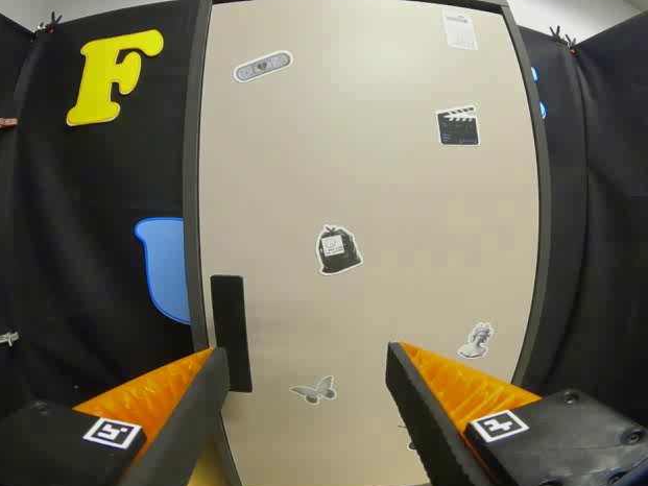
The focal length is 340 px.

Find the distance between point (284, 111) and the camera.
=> 31.9 centimetres
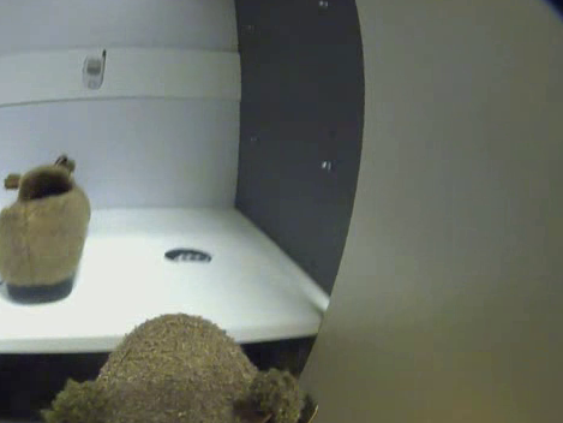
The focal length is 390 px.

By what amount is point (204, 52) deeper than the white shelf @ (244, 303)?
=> 17.0 centimetres
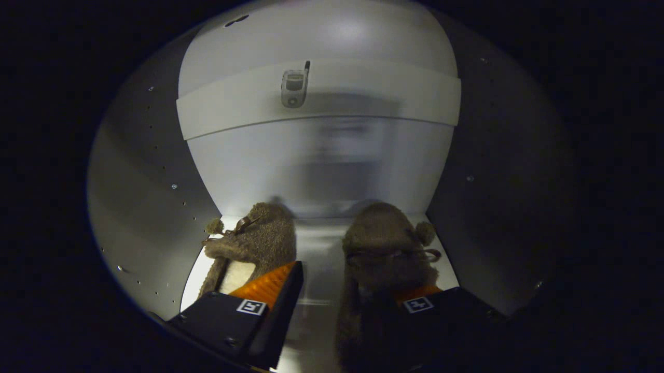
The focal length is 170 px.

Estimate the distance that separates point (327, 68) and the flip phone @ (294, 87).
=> 3.7 centimetres
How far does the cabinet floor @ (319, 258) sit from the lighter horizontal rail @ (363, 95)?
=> 19.4 centimetres
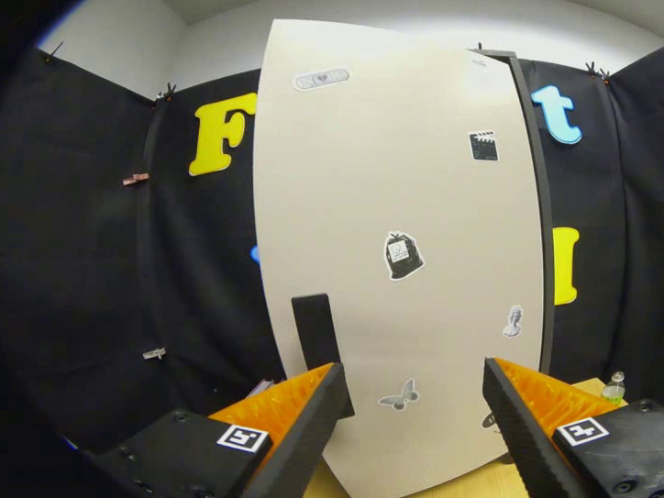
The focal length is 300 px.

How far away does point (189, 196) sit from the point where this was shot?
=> 85.9 centimetres
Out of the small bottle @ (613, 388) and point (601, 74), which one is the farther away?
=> point (601, 74)
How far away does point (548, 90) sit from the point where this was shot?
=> 68.7 centimetres
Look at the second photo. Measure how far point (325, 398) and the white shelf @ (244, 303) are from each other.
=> 11.1 centimetres
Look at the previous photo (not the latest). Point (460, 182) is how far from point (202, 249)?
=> 34.7 centimetres
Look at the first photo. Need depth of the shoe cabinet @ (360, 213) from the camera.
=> 33.0 centimetres
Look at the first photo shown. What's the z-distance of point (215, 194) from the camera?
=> 33.0 centimetres
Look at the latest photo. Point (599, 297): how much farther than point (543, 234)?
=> 39.5 centimetres
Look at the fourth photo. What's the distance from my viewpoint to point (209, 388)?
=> 90.8 centimetres
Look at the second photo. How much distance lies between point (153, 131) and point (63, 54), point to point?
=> 15.0 centimetres
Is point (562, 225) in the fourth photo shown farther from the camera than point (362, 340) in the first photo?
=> yes
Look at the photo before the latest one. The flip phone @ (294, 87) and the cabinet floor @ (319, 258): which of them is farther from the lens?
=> the cabinet floor
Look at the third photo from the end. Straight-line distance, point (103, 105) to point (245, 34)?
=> 19.6 centimetres
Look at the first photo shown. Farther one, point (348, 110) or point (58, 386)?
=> point (58, 386)
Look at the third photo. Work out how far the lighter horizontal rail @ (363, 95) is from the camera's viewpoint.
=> 12.7 centimetres
